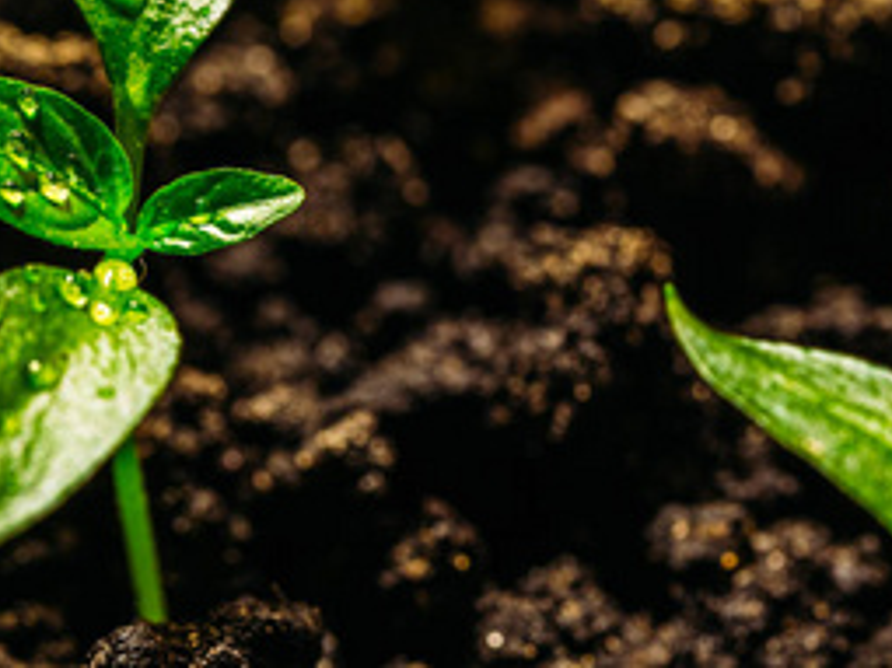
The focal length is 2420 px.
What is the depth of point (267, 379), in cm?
18.4
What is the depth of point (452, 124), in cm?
19.8
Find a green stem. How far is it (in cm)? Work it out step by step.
Pixel: (127, 452)
Opposite edges: (120, 96), (148, 620)
Apparent size = √((148 − 120)² + (620 − 96)²) = 525 px
Actual size ≈ 3.4 cm
Distance = focal length × actual size / apparent size = 2420 × 3.4 / 525 = 15.7 cm
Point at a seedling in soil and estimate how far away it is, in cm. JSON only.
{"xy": [75, 190], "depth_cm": 15.1}
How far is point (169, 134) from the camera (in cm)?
19.2
